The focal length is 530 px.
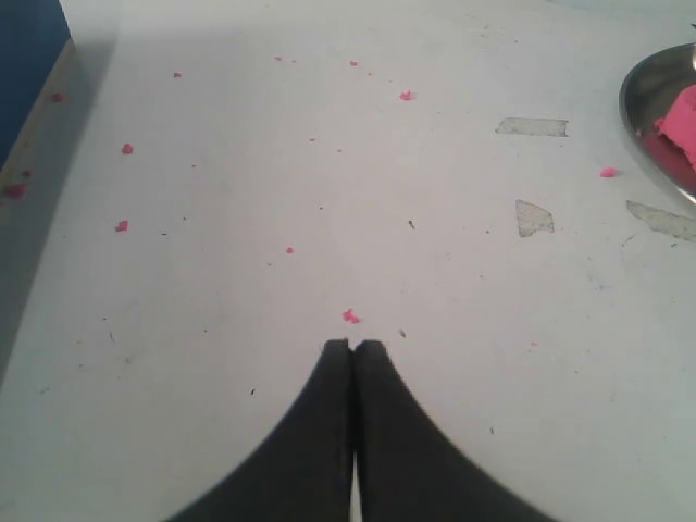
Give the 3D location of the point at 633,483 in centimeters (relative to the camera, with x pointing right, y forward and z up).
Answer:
(11.0, 20.7, -9.5)

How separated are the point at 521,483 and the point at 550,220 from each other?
0.151 m

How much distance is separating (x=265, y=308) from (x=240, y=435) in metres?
0.062

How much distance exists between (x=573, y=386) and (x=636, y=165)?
0.173 meters

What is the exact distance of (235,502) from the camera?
0.205 ft

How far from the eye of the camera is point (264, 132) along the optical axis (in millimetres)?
361

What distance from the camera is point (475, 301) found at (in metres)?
0.265

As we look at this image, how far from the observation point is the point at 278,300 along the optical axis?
264 millimetres

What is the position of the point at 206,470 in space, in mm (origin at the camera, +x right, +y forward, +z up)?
(-54, 209, -91)

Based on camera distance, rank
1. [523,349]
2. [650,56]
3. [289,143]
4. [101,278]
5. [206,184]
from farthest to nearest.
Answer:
[650,56] → [289,143] → [206,184] → [101,278] → [523,349]

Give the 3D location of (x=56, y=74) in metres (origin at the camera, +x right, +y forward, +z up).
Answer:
(-0.214, 0.399, 0.119)

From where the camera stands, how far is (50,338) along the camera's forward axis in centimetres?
24.8

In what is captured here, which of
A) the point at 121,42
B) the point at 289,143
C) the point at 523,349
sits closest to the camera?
the point at 523,349

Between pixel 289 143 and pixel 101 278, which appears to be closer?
pixel 101 278

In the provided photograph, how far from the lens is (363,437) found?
0.270 ft

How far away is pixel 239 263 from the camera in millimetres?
280

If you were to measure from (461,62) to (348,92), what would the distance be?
103mm

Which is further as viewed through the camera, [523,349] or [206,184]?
[206,184]

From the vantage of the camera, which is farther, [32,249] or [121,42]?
[121,42]

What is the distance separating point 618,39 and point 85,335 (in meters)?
0.463

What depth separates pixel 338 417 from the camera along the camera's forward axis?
0.277 ft

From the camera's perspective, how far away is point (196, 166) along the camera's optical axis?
0.335 metres

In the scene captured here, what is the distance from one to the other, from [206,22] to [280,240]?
0.912 ft
